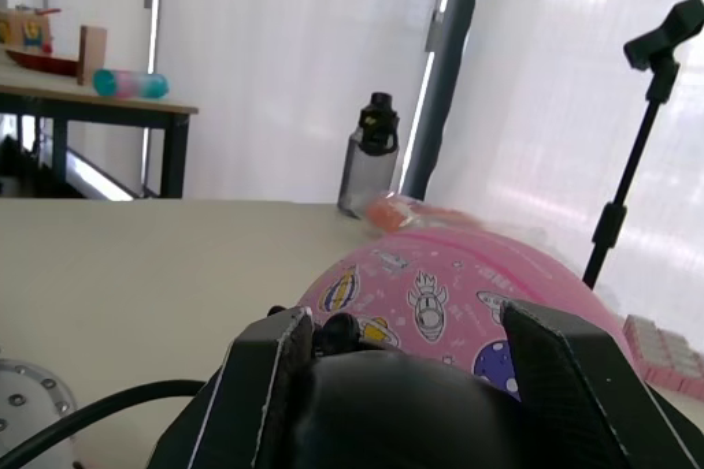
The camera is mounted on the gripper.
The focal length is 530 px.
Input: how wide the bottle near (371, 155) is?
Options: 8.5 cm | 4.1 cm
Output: 8.5 cm
